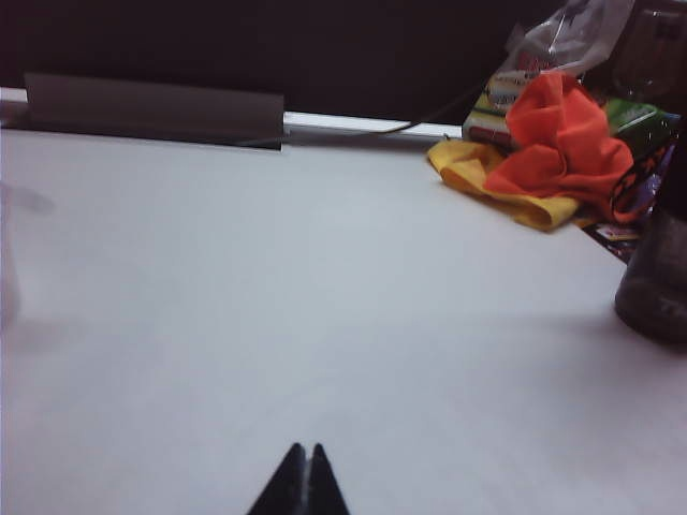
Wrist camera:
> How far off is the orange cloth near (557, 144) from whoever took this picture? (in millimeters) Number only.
590
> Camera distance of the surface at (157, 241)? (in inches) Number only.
17.3
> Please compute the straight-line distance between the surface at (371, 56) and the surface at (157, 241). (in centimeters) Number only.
47.0
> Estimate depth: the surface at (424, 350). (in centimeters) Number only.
34.9
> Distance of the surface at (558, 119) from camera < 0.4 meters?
nope
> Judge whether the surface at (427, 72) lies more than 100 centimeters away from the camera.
nope
